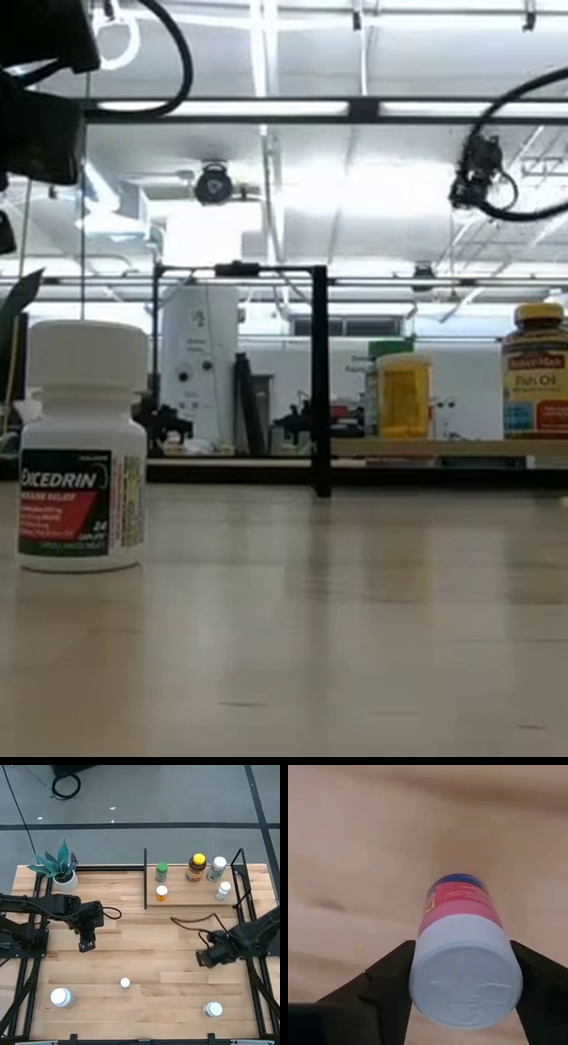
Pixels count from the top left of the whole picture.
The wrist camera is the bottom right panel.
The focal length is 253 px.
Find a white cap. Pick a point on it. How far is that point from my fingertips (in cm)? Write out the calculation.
Where the fingertips would meet: at (464, 950), depth ≈ 10.9 cm
White cap: at (464, 969), depth ≈ 7.9 cm
Ahead = object depth − fingertip depth = 7.9 − 10.9 = -3.0 cm
Right of the fingertips ≈ -0.3 cm
Down from the fingertips ≈ 0.1 cm
Straight-line distance = √(ahead² + right² + down²) = √((-3.0)² + (-0.3)² + 0.1²) = 3.0 cm
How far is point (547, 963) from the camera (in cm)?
8.1
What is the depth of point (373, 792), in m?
0.146
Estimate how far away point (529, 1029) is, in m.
0.084
